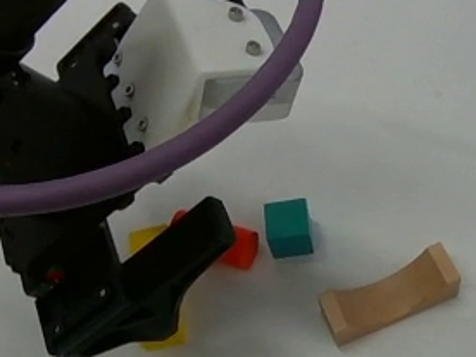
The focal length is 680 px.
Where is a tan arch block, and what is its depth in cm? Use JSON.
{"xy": [390, 295], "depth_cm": 38.1}
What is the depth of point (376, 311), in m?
0.377
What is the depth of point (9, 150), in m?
0.247
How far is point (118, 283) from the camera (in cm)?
28.3
